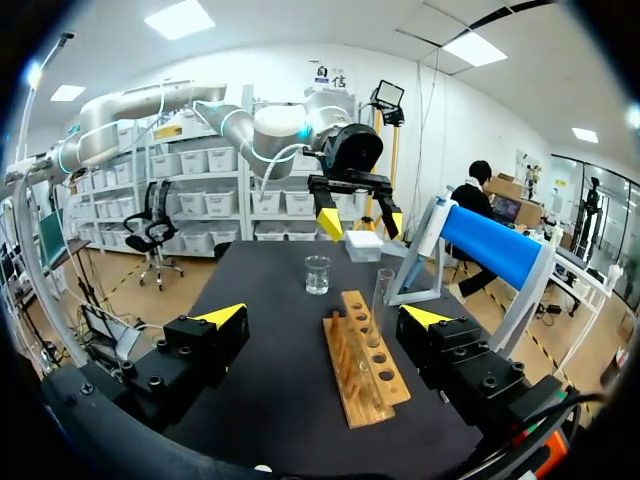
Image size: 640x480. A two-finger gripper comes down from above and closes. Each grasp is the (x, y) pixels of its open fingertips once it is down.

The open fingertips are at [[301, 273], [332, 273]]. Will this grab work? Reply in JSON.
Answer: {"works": true}

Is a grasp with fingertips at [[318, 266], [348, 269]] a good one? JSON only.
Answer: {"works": false, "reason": "finger_hits_object"}

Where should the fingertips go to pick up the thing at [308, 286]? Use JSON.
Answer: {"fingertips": [[300, 272], [333, 273]]}

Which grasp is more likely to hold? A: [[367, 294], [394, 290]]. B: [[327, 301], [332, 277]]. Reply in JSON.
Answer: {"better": "A", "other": "misses"}

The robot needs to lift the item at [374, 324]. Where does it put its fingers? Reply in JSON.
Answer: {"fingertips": [[363, 290], [393, 286]]}

